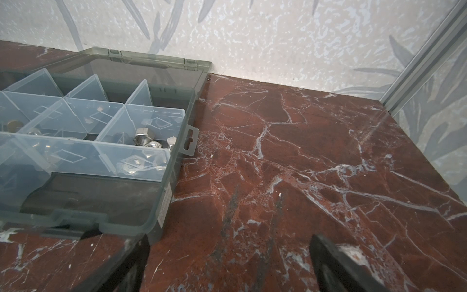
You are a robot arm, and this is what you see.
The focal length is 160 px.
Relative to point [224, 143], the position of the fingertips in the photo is lower.
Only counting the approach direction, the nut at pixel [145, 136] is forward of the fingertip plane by 14.0 cm.
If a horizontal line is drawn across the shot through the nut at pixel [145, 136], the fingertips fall below it.
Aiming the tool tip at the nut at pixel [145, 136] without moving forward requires 10.6 cm left and 0.1 cm up.
